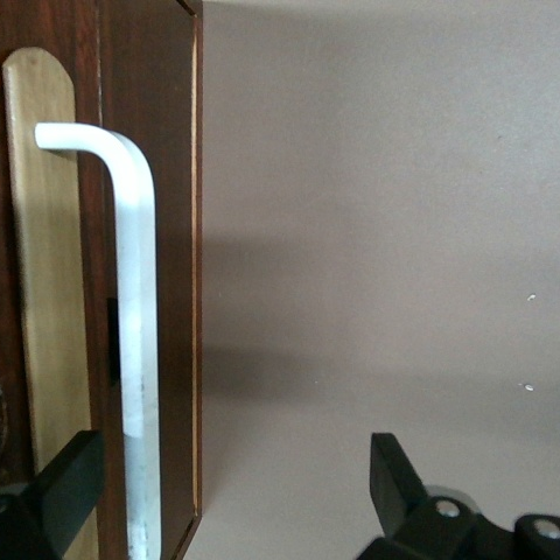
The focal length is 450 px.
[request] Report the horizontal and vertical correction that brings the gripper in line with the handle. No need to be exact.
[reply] left 30 millimetres and up 100 millimetres
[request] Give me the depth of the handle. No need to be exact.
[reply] around 129 millimetres
